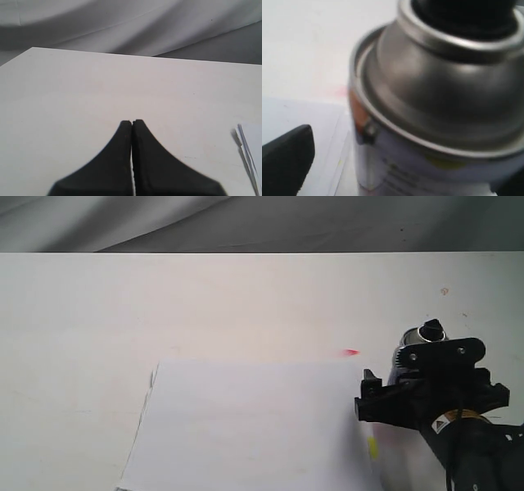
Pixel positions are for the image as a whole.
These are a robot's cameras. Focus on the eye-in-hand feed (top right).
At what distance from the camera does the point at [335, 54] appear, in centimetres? 26.4 cm
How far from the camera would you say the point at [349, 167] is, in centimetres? 17.1 cm
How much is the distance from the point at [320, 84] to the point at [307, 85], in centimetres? 1.3 cm
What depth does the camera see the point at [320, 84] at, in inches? 9.0 in
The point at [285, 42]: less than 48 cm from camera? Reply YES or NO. YES
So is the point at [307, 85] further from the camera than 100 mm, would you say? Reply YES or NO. YES
